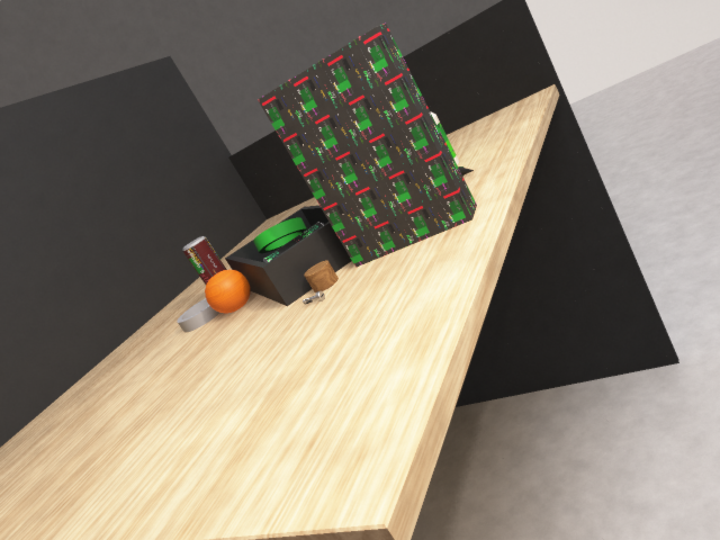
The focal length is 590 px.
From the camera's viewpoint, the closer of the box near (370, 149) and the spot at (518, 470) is the box near (370, 149).
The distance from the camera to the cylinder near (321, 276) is 36.2 inches.
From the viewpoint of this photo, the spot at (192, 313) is 47.4 inches away.
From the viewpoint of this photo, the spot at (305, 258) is 37.8 inches away.
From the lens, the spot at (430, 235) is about 34.9 inches away.
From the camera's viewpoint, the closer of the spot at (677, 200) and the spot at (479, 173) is the spot at (479, 173).
